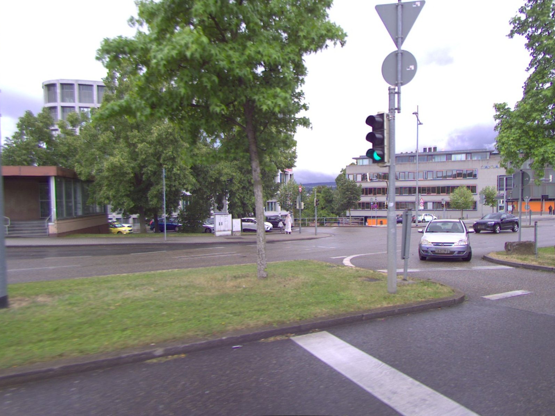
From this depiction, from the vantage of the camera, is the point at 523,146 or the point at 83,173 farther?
the point at 83,173

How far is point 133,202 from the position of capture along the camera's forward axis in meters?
22.7

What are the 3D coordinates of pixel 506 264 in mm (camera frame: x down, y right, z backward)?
(1614, 6807, -9768)

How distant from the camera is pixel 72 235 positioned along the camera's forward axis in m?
19.7

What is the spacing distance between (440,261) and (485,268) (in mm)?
1420

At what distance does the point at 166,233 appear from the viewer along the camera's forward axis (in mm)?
21621

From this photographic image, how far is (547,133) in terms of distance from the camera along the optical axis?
10.1 meters

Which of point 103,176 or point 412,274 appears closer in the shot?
point 412,274

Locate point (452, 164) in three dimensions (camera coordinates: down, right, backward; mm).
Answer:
(-9051, 37600, -71233)

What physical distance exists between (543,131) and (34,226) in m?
25.1

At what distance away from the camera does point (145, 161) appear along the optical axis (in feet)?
66.3

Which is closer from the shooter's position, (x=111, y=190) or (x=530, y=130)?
(x=530, y=130)

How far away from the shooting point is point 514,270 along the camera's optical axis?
8.64 metres

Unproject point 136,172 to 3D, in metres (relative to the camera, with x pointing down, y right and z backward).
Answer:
(-2.29, -9.47, -23.64)

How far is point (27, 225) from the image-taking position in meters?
20.5

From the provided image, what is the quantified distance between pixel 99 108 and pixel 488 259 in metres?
11.5

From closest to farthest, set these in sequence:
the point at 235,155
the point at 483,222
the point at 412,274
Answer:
the point at 235,155 → the point at 412,274 → the point at 483,222

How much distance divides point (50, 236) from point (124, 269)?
39.3 feet

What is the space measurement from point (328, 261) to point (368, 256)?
2757mm

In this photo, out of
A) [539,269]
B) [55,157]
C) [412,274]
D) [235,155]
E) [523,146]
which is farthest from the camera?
[55,157]

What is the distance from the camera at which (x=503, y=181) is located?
119 feet

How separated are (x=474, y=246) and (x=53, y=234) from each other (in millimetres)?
22276

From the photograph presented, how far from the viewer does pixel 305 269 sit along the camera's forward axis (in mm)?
8655
